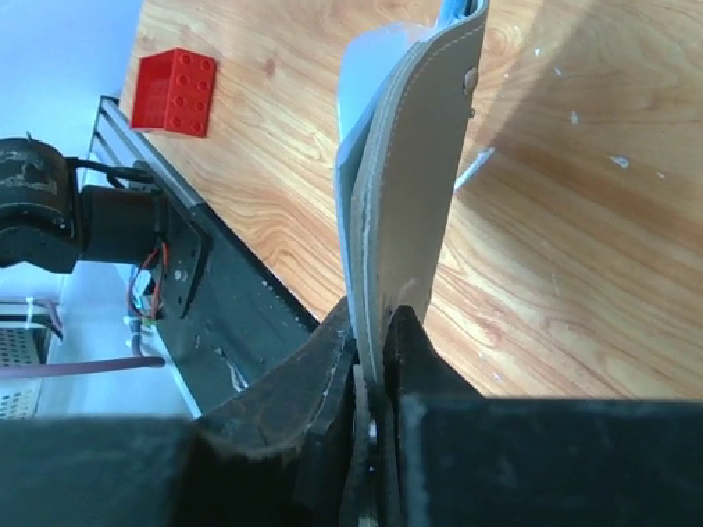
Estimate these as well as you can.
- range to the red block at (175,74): 455 millimetres
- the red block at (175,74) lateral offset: 168 millimetres to the left
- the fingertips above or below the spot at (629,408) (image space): above
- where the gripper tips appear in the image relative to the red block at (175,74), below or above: below
